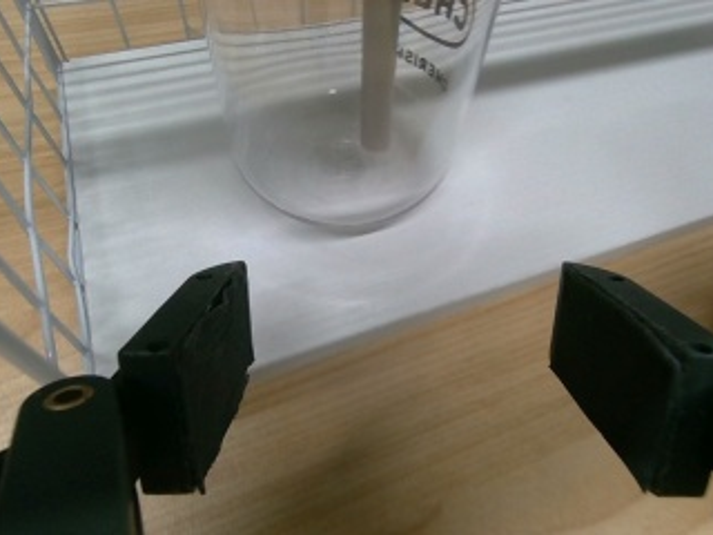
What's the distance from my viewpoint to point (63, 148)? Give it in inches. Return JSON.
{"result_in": 6.7}

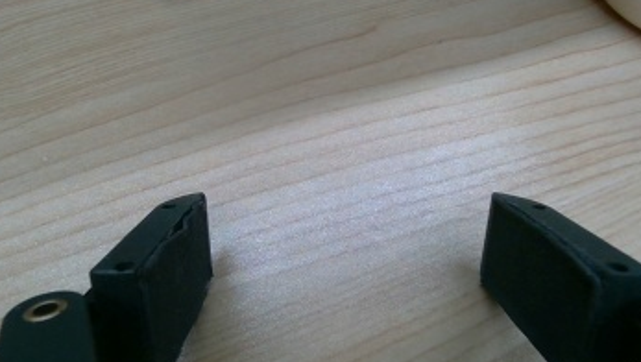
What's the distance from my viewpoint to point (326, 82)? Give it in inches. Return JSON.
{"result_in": 5.5}

